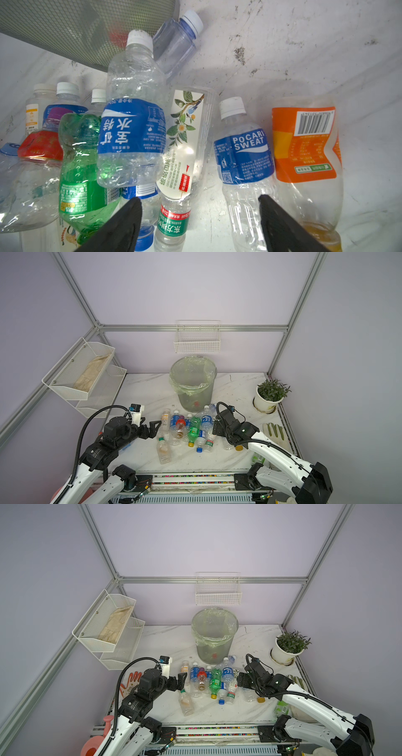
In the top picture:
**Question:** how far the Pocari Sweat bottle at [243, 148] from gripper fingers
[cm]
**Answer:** 7.5 centimeters

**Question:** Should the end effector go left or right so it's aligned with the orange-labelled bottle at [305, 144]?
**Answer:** Right

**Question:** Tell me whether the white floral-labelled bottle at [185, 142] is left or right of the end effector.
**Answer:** Left

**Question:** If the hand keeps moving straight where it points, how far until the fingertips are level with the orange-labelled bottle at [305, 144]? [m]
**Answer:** 0.058 meters

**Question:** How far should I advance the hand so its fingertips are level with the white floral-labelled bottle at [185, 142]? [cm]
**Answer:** 7.5 centimeters

